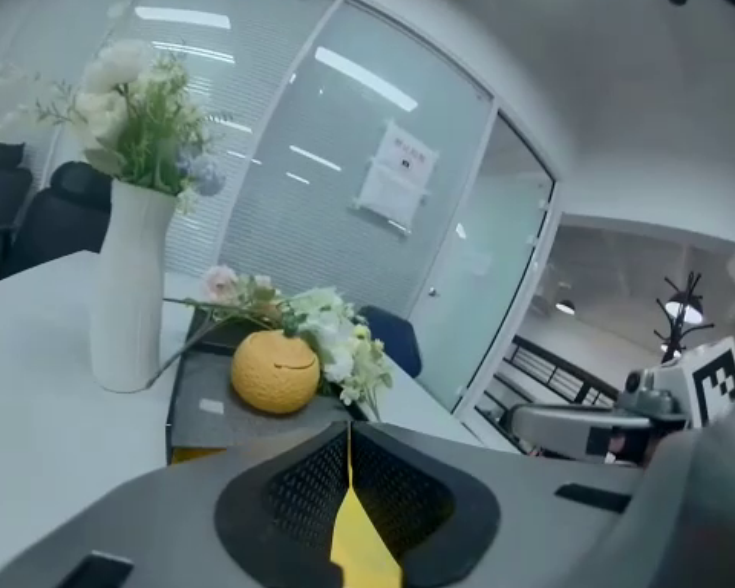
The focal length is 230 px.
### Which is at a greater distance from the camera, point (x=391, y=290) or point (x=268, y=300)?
Point (x=391, y=290).

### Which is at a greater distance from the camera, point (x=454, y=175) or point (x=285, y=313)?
Point (x=454, y=175).

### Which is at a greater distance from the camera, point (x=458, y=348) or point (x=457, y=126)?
Point (x=458, y=348).

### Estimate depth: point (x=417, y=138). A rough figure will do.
1123mm.

